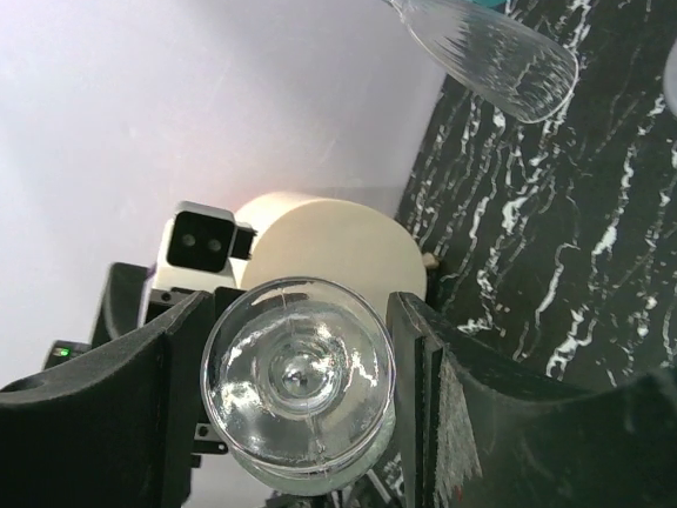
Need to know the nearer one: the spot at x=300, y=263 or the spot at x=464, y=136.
The spot at x=300, y=263
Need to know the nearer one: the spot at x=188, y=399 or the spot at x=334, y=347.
The spot at x=188, y=399
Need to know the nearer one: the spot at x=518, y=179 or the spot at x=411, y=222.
The spot at x=518, y=179
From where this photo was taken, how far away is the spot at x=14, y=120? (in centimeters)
About 58.1 cm
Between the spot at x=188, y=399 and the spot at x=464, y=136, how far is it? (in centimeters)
About 60.0 cm
